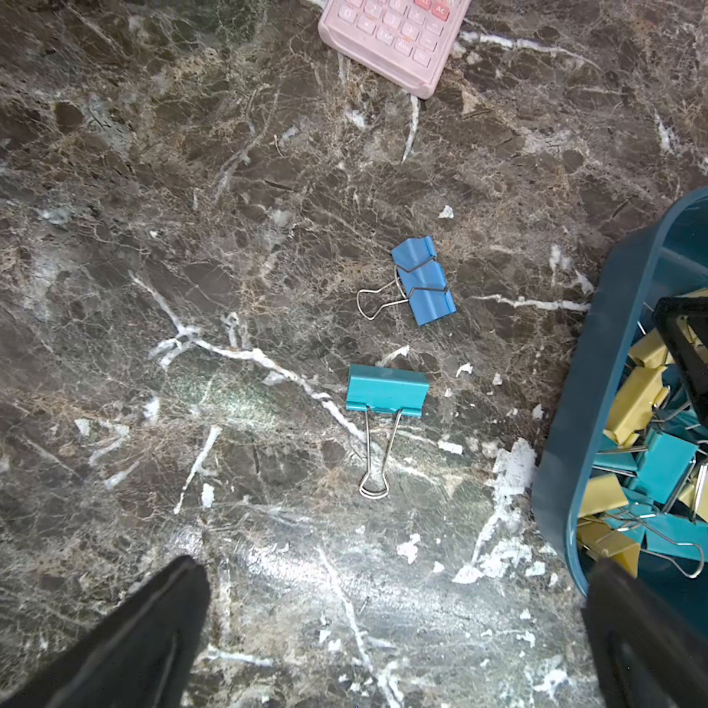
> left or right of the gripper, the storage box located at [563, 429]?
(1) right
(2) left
(1)
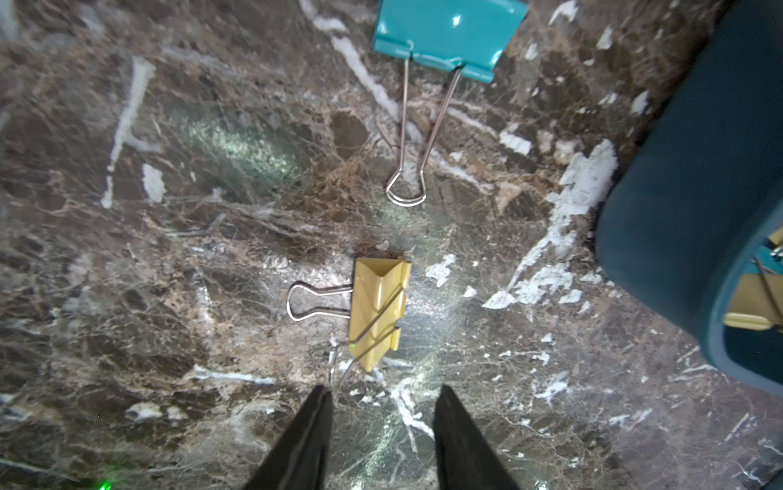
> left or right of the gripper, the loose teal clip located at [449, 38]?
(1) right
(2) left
(1)
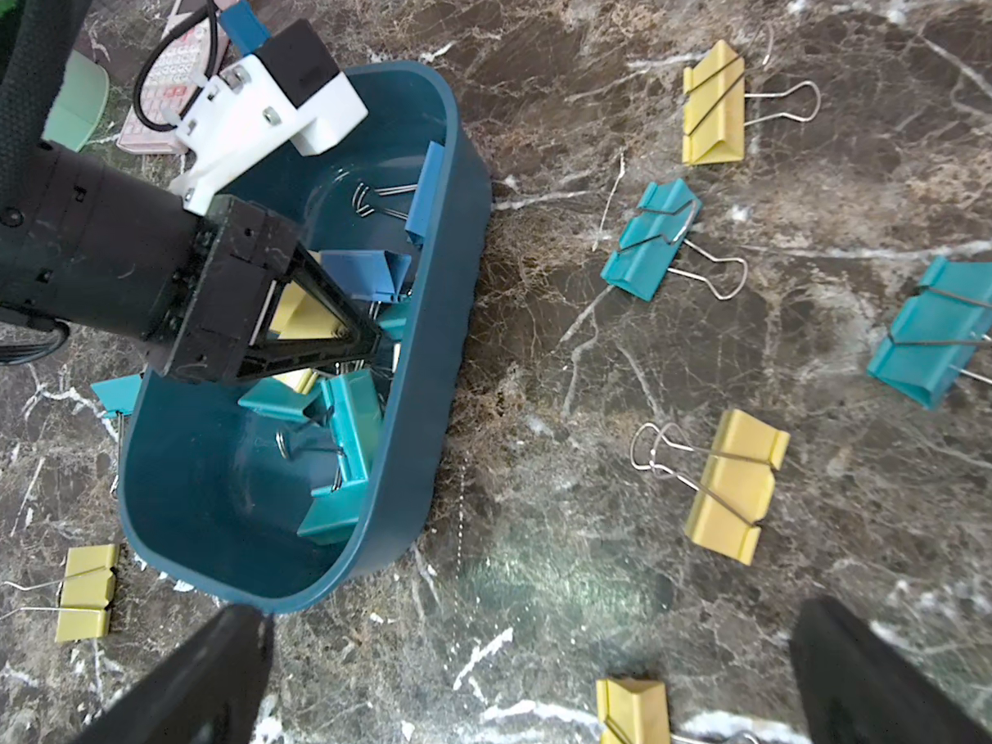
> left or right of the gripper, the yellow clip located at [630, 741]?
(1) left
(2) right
(2)
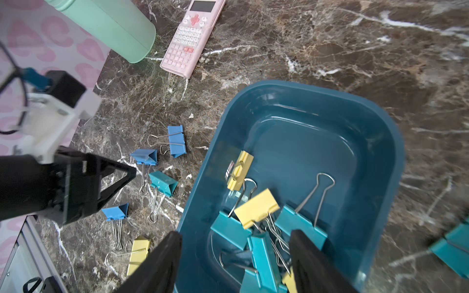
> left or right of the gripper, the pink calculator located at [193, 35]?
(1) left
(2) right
(1)
